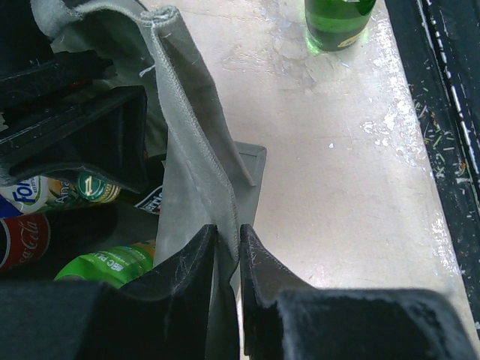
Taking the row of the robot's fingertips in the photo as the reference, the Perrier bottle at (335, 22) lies above it.
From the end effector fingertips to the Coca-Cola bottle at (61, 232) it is 261 mm.
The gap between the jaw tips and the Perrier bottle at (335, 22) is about 246 mm.
